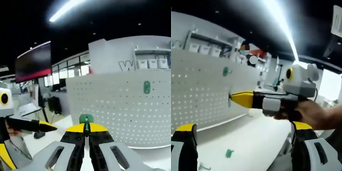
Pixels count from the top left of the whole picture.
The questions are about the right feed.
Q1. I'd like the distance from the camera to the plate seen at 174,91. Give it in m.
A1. approx. 0.186 m

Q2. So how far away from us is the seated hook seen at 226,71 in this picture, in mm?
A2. approx. 369 mm

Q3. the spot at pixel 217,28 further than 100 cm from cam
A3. yes

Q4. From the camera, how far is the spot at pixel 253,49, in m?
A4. approx. 4.183 m

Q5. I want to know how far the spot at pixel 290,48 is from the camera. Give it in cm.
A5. approx. 405.2 cm

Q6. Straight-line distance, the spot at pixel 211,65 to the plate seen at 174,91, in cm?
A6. approx. 17.9 cm

